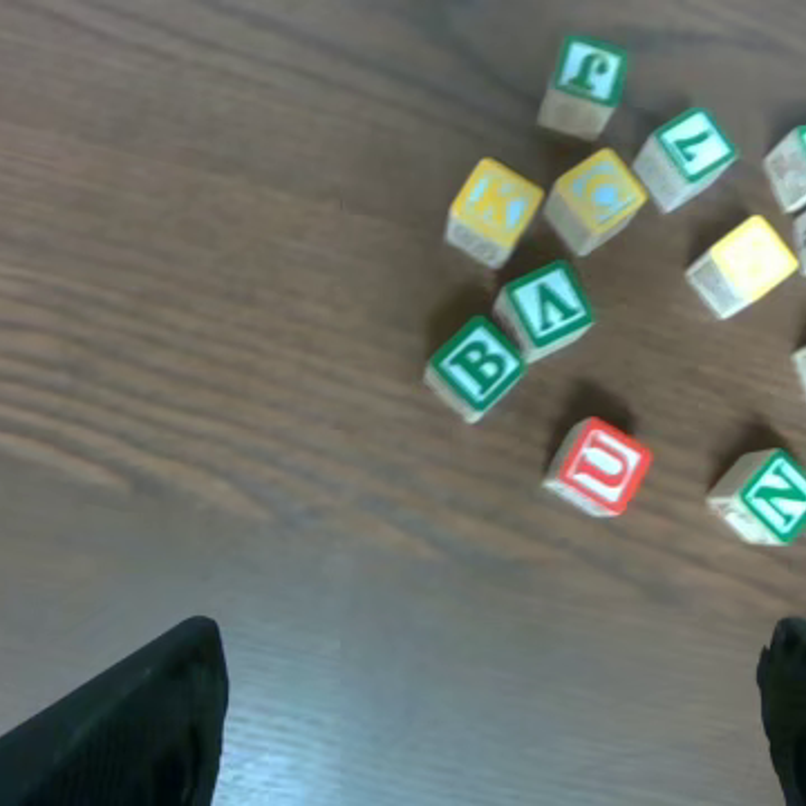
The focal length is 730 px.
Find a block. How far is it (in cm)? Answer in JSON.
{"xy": [748, 260], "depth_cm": 31.6}
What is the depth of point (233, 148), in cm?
32.7
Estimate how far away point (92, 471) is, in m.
0.30
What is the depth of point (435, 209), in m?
0.33
